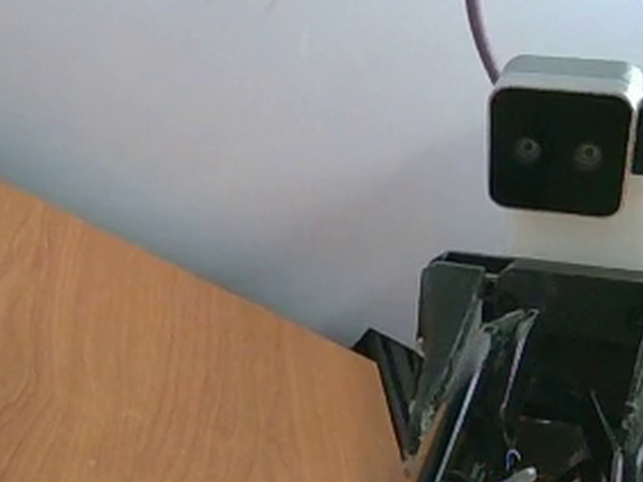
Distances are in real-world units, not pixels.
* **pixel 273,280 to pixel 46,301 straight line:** 26.3 centimeters
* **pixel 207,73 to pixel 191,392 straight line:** 26.8 centimeters
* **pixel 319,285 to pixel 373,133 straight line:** 15.6 centimeters
